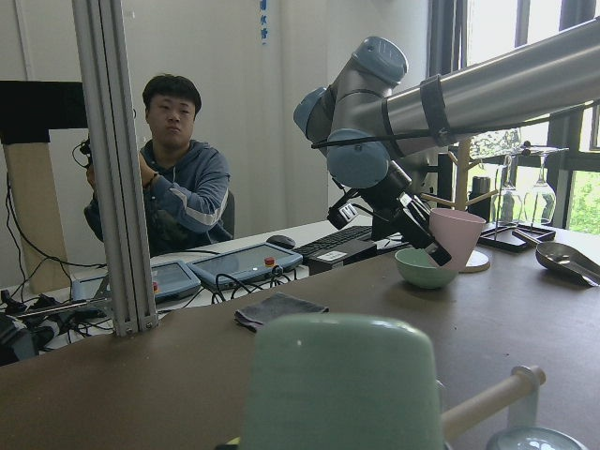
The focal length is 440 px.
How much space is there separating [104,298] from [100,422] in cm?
48.8

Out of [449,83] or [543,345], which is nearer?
[449,83]

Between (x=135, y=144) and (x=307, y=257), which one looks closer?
(x=135, y=144)

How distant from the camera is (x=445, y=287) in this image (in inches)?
35.44

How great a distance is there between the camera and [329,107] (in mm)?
675

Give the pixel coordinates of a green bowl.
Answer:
(424, 267)

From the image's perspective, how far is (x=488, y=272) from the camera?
3.218 feet

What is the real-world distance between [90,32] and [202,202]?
30.73 inches

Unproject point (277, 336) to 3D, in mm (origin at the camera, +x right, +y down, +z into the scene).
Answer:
(-5, 25, 100)

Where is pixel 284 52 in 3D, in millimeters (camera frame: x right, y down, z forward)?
(-97, -1071, 2661)

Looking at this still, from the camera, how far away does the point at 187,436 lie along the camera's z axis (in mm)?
491

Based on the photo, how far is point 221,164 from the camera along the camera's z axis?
1568 mm

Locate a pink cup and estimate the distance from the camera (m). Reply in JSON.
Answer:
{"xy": [457, 235], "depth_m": 0.644}

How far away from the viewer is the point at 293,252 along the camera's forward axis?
1.364 meters

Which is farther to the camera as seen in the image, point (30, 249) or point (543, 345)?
point (30, 249)

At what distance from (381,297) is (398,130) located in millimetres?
401

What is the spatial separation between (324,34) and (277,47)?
1.236 feet

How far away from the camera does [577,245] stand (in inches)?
45.34

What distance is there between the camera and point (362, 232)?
5.173ft

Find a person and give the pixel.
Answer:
(183,187)
